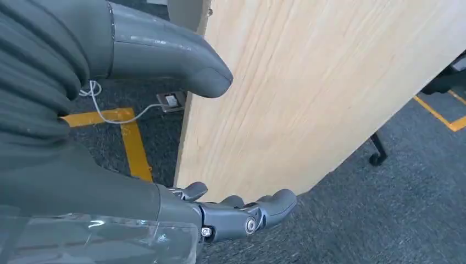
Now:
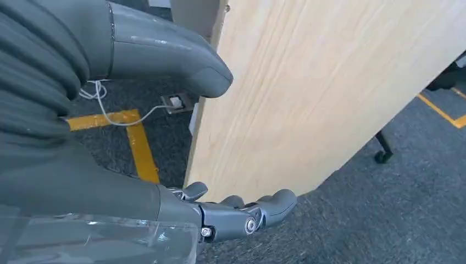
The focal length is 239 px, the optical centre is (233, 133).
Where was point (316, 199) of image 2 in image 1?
[309, 201]
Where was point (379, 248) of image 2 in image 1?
[372, 250]
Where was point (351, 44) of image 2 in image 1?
[341, 48]
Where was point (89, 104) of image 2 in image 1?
[84, 102]
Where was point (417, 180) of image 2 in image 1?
[412, 183]
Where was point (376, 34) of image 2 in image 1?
[367, 39]
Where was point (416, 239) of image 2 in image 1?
[408, 242]
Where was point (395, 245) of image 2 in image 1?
[387, 248]
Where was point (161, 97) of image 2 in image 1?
[157, 95]
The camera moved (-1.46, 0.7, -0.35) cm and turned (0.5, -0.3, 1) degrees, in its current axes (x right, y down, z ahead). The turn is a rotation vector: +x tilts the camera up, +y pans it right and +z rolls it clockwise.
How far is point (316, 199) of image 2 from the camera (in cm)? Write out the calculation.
Match in image 1: (309, 201)
Lens distortion: small
Without the rotation = (309, 201) rotated by (-0.5, 0.3, -1) degrees = (312, 202)
Disparity in x = 312 − 316 = -4 px, too small to triangulate
Depth by eye ≈ 85.4 cm
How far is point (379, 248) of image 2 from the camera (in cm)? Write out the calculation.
Match in image 1: (372, 250)
Lens distortion: small
Without the rotation = (372, 250) rotated by (-0.5, 0.3, -1) degrees = (376, 250)
Disparity in x = 376 − 379 = -3 px, too small to triangulate
Depth by eye ≈ 79.3 cm
